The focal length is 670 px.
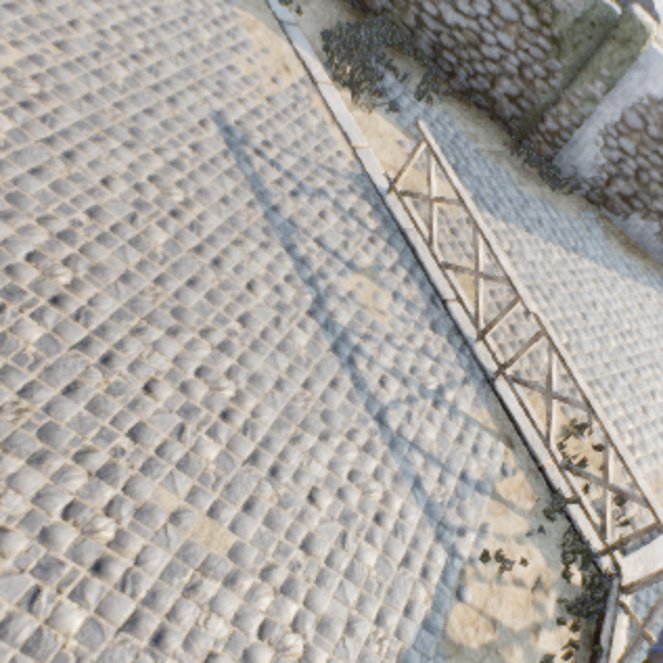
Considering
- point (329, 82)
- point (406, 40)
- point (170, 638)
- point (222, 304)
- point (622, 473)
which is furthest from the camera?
point (406, 40)

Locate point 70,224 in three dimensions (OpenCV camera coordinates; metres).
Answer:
(-2.75, -1.09, 8.13)

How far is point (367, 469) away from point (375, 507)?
1.54ft

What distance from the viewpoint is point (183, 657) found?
5766 mm

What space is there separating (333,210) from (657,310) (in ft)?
23.6

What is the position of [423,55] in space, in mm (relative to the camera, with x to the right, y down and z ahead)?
(1980, -5527, 14199)

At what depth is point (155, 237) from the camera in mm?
8521

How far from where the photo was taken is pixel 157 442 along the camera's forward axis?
6921 mm

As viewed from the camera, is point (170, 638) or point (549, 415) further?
point (549, 415)

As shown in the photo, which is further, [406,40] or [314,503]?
[406,40]

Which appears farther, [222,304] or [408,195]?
[408,195]

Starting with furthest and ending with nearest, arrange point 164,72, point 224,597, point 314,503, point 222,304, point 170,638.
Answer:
point 164,72 > point 222,304 > point 314,503 > point 224,597 > point 170,638

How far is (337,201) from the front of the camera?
10.4 metres

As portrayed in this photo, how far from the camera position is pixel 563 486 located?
28.7 feet

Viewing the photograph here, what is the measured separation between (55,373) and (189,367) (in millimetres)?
1263

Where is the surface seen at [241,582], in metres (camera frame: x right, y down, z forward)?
(-0.82, 2.39, 6.35)

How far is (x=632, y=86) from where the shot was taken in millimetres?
12632

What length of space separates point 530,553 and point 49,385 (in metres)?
5.64

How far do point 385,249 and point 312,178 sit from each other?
59.1 inches

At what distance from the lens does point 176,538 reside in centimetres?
639

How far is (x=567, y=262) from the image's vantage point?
1237 cm

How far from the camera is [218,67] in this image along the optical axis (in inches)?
436

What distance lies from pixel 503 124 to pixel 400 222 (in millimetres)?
5108
